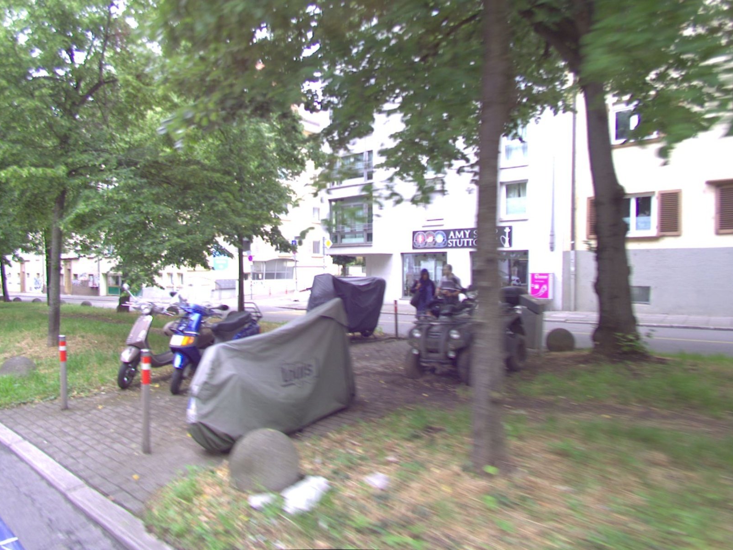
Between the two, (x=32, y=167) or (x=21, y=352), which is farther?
(x=21, y=352)

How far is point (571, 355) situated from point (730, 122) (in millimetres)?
4733

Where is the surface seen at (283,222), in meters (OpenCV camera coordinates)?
(-1.82, -1.11, 9.93)

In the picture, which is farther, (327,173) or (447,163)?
(447,163)

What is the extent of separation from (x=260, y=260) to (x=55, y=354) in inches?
1116

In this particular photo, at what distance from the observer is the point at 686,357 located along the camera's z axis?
21.2 feet

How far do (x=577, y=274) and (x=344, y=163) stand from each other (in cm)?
1499

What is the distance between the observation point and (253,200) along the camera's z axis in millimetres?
11658

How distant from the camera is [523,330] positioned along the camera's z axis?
279 inches

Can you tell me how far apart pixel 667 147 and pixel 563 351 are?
490cm

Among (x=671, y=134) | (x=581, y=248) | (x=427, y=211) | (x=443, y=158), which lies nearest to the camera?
(x=671, y=134)

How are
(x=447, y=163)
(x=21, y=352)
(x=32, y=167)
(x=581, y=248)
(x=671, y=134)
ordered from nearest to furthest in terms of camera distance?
(x=671, y=134), (x=447, y=163), (x=32, y=167), (x=21, y=352), (x=581, y=248)

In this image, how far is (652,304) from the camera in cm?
1552

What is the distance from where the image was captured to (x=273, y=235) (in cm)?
1214

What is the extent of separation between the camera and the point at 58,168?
7.37 meters

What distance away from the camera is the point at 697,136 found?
2781mm

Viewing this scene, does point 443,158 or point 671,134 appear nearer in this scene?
point 671,134

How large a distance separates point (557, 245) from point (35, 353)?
1601cm

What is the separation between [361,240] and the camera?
21.7 m

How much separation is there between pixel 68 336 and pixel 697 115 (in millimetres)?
11070

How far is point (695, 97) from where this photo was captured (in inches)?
114

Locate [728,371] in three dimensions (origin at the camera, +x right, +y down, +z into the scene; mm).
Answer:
(4041, 1054, 5448)

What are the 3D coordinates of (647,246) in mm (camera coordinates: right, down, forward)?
(9037, -909, 15500)
